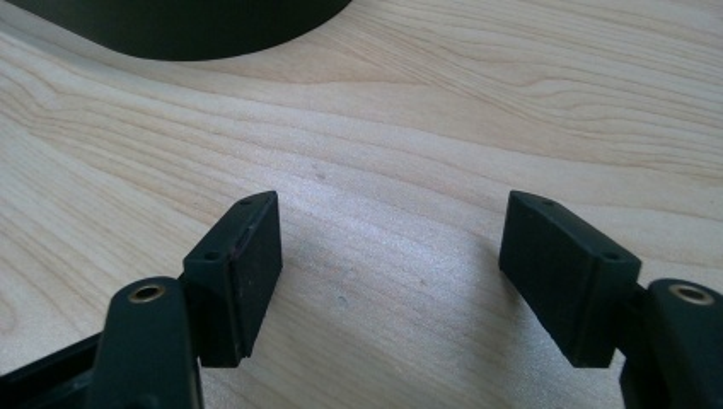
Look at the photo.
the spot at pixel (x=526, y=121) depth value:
5.1 inches.
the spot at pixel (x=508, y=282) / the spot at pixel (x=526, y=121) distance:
2.4 inches.
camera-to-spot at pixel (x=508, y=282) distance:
4.0 inches.
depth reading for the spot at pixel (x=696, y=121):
5.1 inches.
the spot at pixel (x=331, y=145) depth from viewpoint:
4.9 inches.
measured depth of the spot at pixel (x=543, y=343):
3.7 inches.
